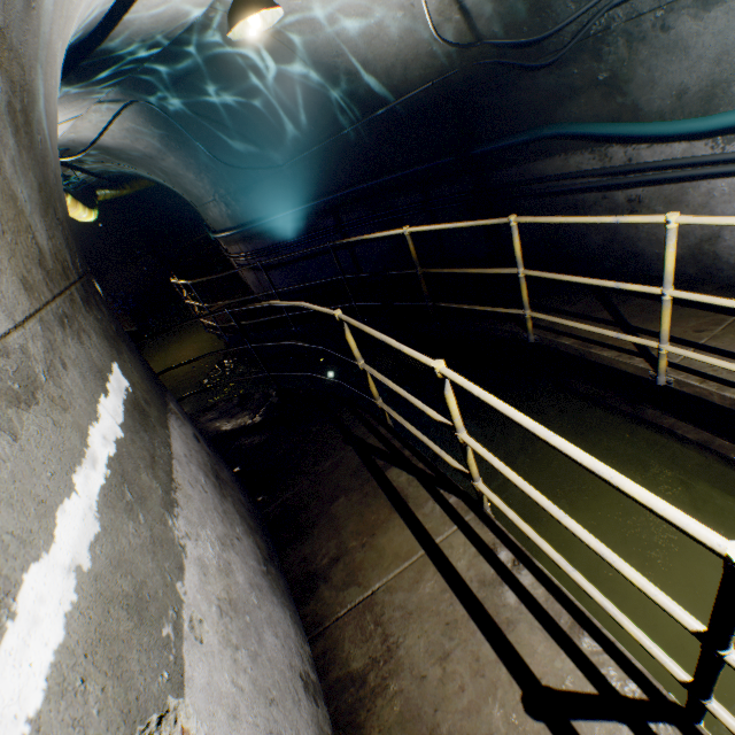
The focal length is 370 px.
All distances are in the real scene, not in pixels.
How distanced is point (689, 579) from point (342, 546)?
8.12 ft

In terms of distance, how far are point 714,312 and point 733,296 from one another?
0.93 feet

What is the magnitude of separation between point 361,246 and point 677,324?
471cm

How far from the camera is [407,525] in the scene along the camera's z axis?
263 cm

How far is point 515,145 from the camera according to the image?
13.4 feet

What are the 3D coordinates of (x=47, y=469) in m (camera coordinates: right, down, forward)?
(-0.84, 0.27, 0.96)

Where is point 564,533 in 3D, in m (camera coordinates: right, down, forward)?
(1.69, 1.42, 3.15)

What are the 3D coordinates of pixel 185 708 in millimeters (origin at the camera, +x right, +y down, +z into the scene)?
(-501, 937, 1012)

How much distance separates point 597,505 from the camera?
323 cm

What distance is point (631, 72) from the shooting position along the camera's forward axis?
309 cm

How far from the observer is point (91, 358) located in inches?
62.1

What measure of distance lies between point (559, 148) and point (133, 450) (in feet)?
15.2

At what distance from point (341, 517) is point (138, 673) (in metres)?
2.05

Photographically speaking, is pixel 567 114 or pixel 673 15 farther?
pixel 567 114

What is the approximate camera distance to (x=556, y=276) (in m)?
3.18

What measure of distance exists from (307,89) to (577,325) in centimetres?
453

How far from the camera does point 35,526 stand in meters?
0.83

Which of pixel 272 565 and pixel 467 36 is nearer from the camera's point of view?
pixel 272 565

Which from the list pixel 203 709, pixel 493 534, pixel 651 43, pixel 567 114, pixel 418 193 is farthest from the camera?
pixel 418 193

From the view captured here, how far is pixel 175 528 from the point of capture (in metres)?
1.49

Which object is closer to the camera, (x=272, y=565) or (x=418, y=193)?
(x=272, y=565)

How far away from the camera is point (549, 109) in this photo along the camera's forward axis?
370cm

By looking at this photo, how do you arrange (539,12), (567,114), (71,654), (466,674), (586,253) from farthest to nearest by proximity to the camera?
(586,253) → (567,114) → (539,12) → (466,674) → (71,654)
